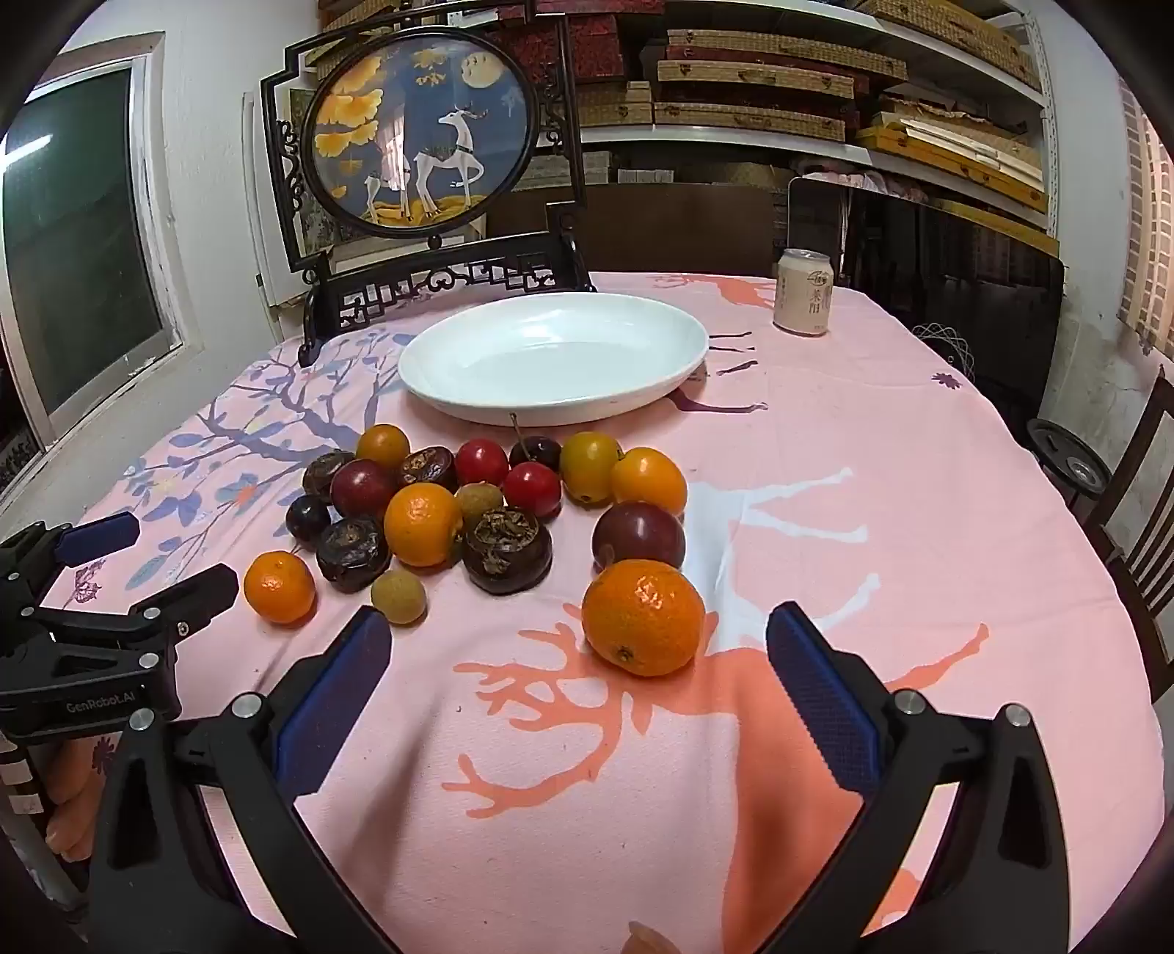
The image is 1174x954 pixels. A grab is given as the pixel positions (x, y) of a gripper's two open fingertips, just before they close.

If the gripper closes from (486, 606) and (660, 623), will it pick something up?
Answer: No

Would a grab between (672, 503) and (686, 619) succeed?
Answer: No

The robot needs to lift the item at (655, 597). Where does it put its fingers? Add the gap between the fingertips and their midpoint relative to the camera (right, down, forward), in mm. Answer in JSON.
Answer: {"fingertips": [[536, 677], [738, 594]], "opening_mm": 87, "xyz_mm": [24, 59, 162]}

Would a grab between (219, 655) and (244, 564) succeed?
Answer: No

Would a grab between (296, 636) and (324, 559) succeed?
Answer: No

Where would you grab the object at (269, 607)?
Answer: [[241, 602], [333, 597]]

